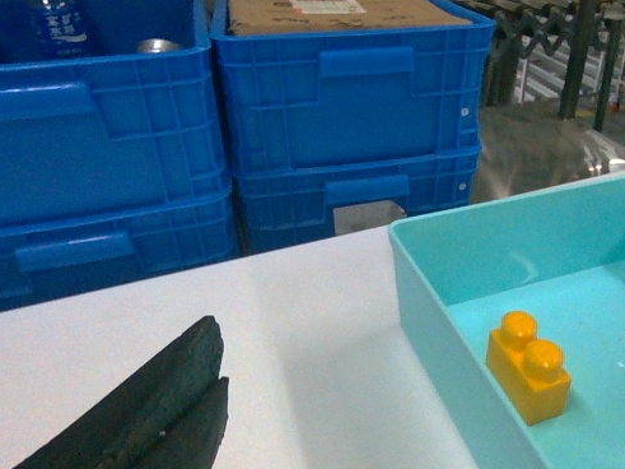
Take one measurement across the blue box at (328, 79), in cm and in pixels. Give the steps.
True size ~ 29.9 cm
Endpoints: (223, 82), (481, 75)
Apparent size = sqrt((481 - 223)**2 + (82 - 75)**2) = 258 px
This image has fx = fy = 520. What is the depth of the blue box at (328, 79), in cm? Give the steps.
Distance = focal length * true size / apparent size = 520 * 29.9 / 258 = 60.3 cm
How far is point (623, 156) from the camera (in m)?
1.366
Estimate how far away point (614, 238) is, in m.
0.509
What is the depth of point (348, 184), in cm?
62.0
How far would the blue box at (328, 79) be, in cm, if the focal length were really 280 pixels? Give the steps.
Distance = focal length * true size / apparent size = 280 * 29.9 / 258 = 32.4 cm
